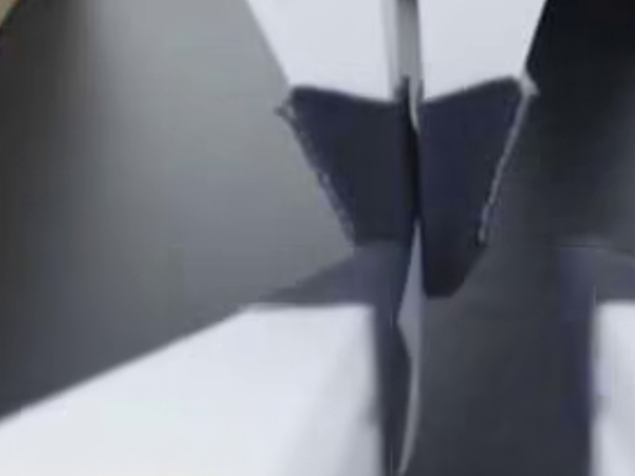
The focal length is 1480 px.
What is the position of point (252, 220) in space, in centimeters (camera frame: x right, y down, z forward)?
(-2.1, -0.6, 48.5)

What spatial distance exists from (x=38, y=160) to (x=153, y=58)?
0.233 ft

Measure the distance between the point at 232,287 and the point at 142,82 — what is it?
0.12 metres

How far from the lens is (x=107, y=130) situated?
52.7 cm

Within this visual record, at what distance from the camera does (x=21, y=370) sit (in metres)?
0.44

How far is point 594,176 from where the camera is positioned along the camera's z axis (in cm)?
49.8

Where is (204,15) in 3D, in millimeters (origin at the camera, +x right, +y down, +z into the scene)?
(-44, -87, 585)

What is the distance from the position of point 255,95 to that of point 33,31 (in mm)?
97

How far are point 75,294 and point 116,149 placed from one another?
7.5cm

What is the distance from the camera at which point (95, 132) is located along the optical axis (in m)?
0.53

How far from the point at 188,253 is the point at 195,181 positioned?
3.7 centimetres

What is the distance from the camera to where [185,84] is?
0.55 meters

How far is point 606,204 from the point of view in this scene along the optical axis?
0.49m

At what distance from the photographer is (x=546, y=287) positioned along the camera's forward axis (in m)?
0.45

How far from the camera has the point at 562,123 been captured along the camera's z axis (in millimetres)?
522

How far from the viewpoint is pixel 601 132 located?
20.33 inches

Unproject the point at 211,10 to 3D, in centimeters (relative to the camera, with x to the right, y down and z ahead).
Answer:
(-4.1, -9.0, 58.8)
